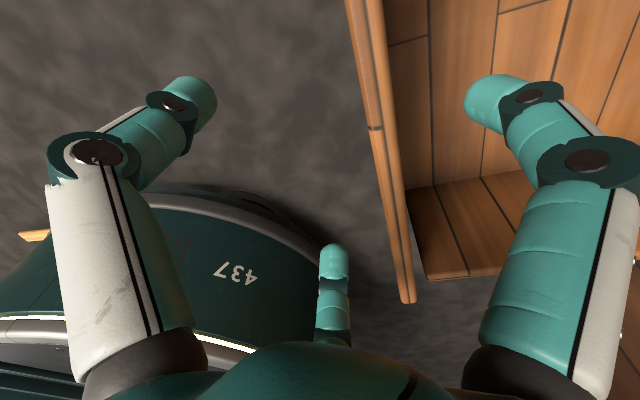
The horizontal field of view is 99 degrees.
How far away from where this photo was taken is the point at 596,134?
6.7 cm

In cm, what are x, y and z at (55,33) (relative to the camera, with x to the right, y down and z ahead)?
(-28.9, -18.2, 30.1)

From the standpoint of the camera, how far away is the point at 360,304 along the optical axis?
655 mm

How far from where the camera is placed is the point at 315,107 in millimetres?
341

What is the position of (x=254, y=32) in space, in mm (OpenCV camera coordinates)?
(-69, -177, 291)

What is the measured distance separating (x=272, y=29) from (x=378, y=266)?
440 mm

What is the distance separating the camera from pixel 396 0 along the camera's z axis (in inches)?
8.26

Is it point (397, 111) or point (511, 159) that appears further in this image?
point (511, 159)

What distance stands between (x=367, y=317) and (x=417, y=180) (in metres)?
0.493

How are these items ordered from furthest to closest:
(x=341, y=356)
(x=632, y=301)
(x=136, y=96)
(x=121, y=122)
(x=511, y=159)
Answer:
(x=136, y=96), (x=511, y=159), (x=632, y=301), (x=121, y=122), (x=341, y=356)

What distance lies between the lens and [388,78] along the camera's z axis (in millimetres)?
120

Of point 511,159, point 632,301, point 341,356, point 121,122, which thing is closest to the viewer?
point 341,356

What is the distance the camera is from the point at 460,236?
0.262 metres

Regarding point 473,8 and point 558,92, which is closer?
point 558,92

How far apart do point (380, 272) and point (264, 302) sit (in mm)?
318

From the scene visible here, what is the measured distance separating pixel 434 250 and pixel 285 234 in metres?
0.202

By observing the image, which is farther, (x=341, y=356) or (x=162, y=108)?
(x=162, y=108)

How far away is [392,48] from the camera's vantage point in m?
0.231

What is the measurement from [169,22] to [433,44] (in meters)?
0.265

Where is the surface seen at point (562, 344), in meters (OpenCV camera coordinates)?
(0.039, 0.023, 0.044)

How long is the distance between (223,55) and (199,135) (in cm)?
11.5

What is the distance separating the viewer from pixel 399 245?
192mm

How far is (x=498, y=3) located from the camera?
20.8 cm
